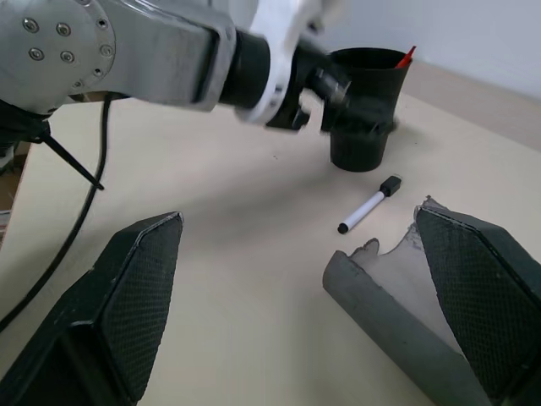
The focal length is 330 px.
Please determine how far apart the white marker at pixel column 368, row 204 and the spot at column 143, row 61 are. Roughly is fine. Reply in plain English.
Around 219 mm.
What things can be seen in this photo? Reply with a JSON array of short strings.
["robot arm", "black cup", "marker", "grey cloth-like item", "black cable", "gripper fingers", "table"]
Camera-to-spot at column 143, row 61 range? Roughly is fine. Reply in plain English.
About 176 mm from the camera.
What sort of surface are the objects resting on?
They are resting on a plain, pale, cream-coloured tabletop.
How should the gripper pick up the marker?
Grip it gently across its barrel.
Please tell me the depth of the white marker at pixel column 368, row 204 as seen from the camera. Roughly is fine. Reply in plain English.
The depth is 306 mm.
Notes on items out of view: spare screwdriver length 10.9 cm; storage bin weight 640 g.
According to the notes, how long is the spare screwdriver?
The spare screwdriver is 10.9 cm long.
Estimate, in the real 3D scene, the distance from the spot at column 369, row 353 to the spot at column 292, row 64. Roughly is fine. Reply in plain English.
Roughly 186 mm.
